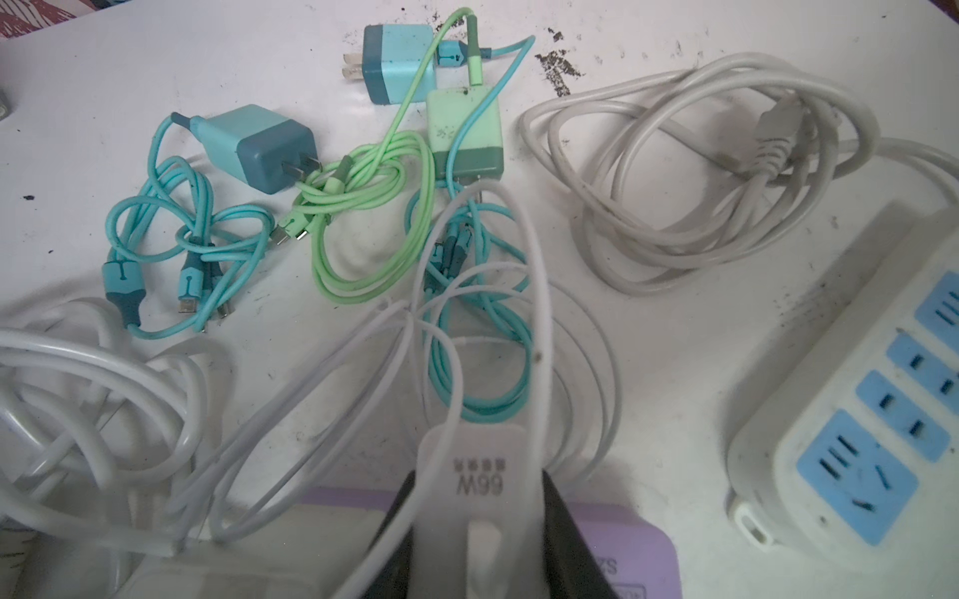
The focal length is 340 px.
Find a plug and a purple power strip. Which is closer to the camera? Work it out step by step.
Plug: pixel (257, 144), depth ≈ 17.9 cm
Purple power strip: pixel (634, 552), depth ≈ 12.4 cm
Depths: 12.4 < 17.9
Closer to the camera: purple power strip
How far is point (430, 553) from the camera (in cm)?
7.0
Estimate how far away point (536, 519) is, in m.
0.072
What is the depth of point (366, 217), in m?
0.204
